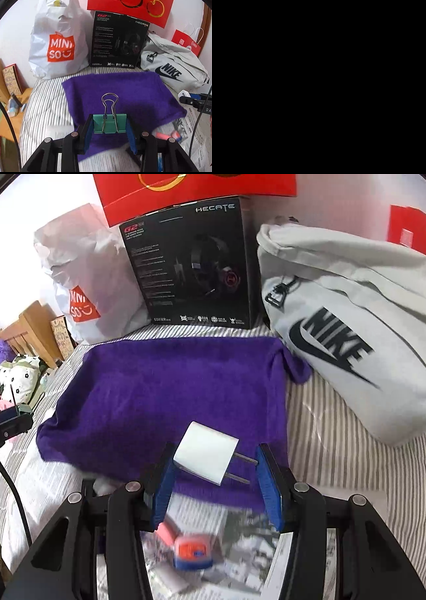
Weighing the point at [92, 103] against the black headset box located at [118, 41] for camera distance, the nearer is the point at [92, 103].
Weighing the purple towel located at [111, 88] against the adapter located at [183, 93] for camera distance, the nearer is the adapter.
Weighing the grey Nike bag located at [171, 67] against the green binder clip located at [110, 125] for camera distance, the nearer is the green binder clip.
Weighing the point at [126, 127] against the white Miniso bag located at [57, 38] for camera distance, the nearer is the point at [126, 127].
Weighing the point at [152, 114] against the point at [72, 142] for camera distance, the nearer is the point at [72, 142].
Weighing the point at [136, 108] against the point at [78, 67] for camera distance, the nearer is the point at [136, 108].
The Euclidean distance from the white Miniso bag located at [57, 38] to the point at [72, 142] measures 252 millimetres.
From the lens, the point at [93, 31] is about 275 millimetres away.
